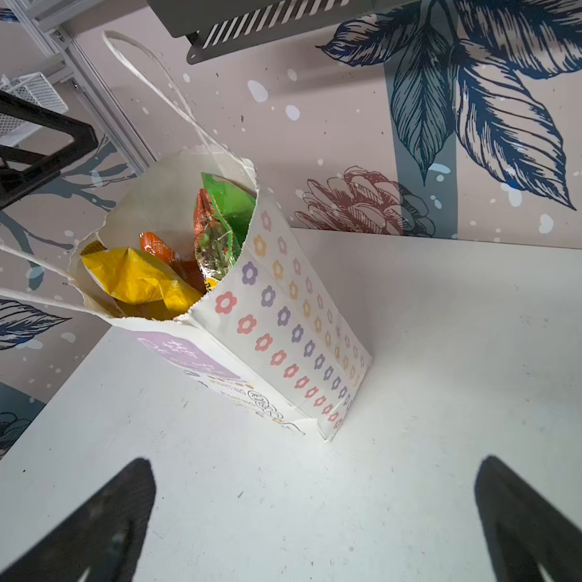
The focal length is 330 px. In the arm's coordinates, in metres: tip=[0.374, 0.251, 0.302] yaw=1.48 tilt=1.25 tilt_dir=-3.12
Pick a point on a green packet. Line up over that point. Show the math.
Green packet: pixel (234, 204)
Where the gripper would land: (414, 580)
Gap right in the image ≈ -0.095 m
Gap up in the image ≈ 0.235 m
Image right, in the arm's axes = (cos(yaw), sin(yaw)) = (cos(1.48), sin(1.48)) = (0.091, 0.996)
Image up, in the arm's axes = (-sin(yaw), cos(yaw)) = (-0.996, 0.091)
Move = gap right × image right + gap up × image up = -0.095 × (0.091, 0.996) + 0.235 × (-0.996, 0.091) = (-0.243, -0.073) m
New position = tip + move = (0.374, 0.251) + (-0.243, -0.073) = (0.131, 0.178) m
Length of the move = √((-0.243)² + (-0.073)²) = 0.254 m
Lined up before the move (within 0.02 m)? 0.254 ≥ 0.02, so no
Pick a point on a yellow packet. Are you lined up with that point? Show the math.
Yellow packet: pixel (137, 280)
Where the gripper would land: (414, 580)
Gap right in the image ≈ -0.175 m
Gap up in the image ≈ 0.168 m
Image right, in the arm's axes = (cos(yaw), sin(yaw)) = (cos(1.48), sin(1.48)) = (0.091, 0.996)
Image up, in the arm's axes = (-sin(yaw), cos(yaw)) = (-0.996, 0.091)
Move = gap right × image right + gap up × image up = -0.175 × (0.091, 0.996) + 0.168 × (-0.996, 0.091) = (-0.183, -0.159) m
New position = tip + move = (0.374, 0.251) + (-0.183, -0.159) = (0.191, 0.092) m
Length of the move = √((-0.183)² + (-0.159)²) = 0.242 m
Lined up (within 0.02 m)? 0.242 ≥ 0.02, so no
